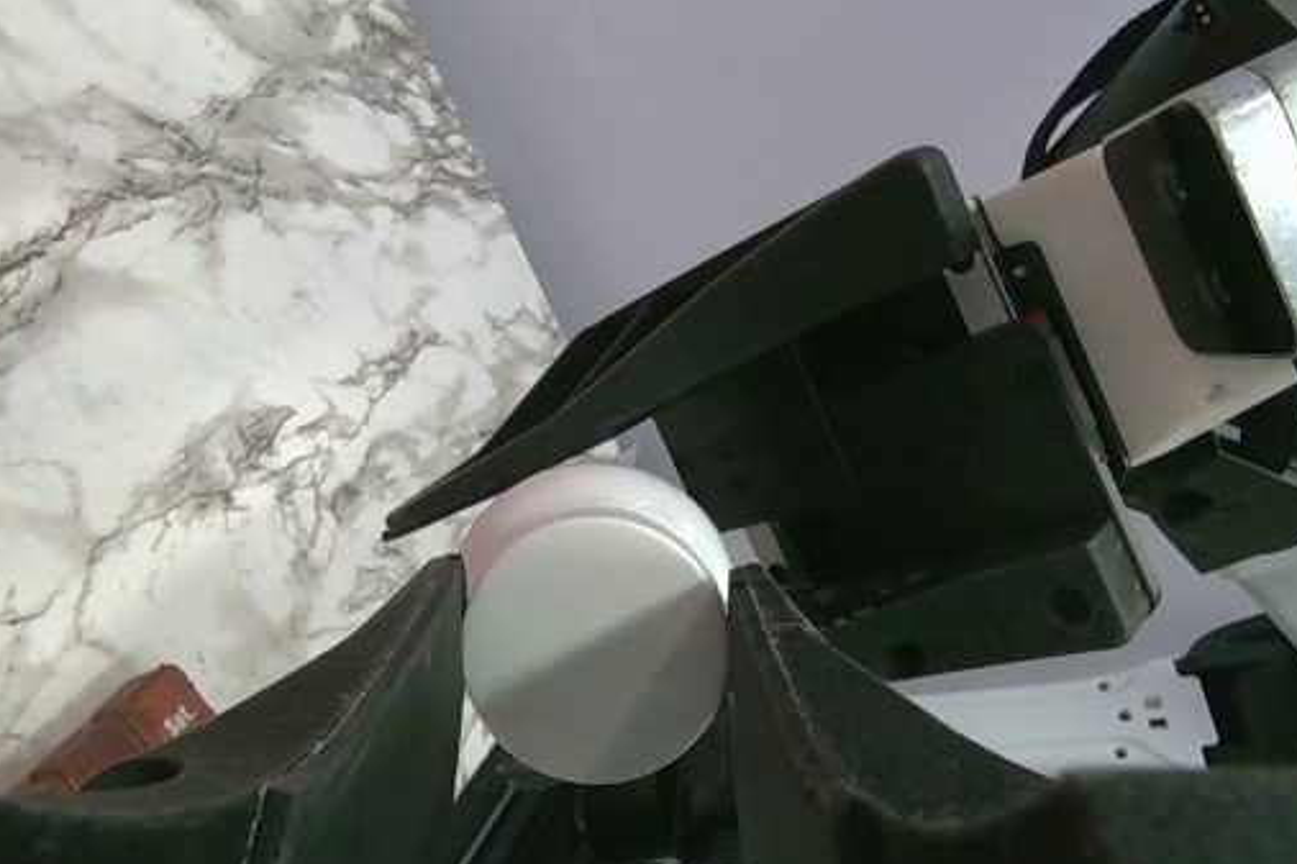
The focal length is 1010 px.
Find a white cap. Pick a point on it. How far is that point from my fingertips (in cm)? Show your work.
Where the fingertips would meet: pixel (599, 585), depth ≈ 14.9 cm
White cap: pixel (598, 567), depth ≈ 14.1 cm
Forward = object depth − fingertip depth = 14.1 − 14.9 = -0.8 cm
Right of the fingertips ≈ 0.0 cm
Down from the fingertips ≈ -0.3 cm
Straight-line distance = √(forward² + right² + down²) = √((-0.8)² + 0.0² + (-0.3)²) = 0.9 cm
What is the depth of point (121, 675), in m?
0.370
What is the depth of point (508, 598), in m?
0.142
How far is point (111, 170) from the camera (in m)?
0.434
